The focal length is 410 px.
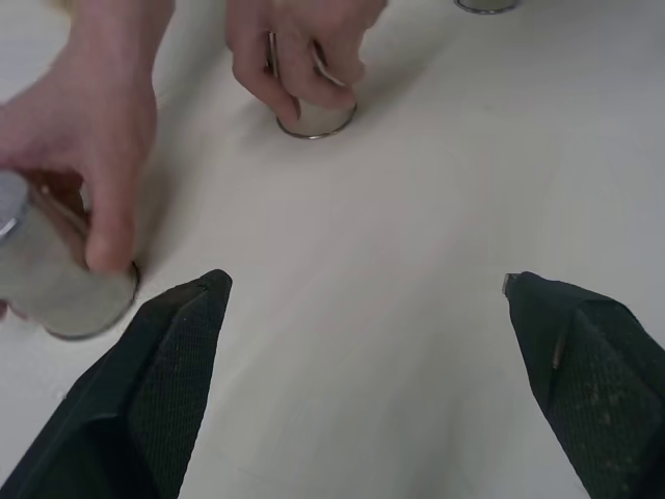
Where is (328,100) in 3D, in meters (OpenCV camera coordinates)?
(-0.002, -0.093, 0.252)

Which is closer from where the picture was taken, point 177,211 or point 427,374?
point 427,374

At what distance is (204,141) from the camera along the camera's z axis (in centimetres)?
29.4

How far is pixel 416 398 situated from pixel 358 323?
46 millimetres

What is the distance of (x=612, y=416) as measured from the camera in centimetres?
6.4

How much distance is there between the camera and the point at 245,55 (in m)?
0.234

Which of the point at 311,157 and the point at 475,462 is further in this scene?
the point at 311,157

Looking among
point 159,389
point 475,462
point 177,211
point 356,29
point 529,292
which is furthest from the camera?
point 177,211

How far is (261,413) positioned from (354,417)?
4.5cm

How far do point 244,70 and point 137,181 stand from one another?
0.090 metres

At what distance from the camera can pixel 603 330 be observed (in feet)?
0.222

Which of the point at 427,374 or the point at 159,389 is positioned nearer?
the point at 159,389

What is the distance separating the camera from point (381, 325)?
209mm

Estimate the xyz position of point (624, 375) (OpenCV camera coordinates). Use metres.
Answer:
(0.045, 0.019, 0.062)

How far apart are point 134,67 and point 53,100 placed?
43 millimetres

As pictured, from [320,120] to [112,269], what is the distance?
0.510 ft

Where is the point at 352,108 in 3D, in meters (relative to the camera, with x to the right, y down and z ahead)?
(0.014, -0.097, 0.280)

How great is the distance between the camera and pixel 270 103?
10.11 inches

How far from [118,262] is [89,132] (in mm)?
68

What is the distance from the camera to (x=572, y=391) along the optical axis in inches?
2.92

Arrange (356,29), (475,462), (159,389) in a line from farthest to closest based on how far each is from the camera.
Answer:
(356,29), (475,462), (159,389)

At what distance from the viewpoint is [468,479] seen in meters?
0.169

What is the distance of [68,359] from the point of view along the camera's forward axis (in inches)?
8.90
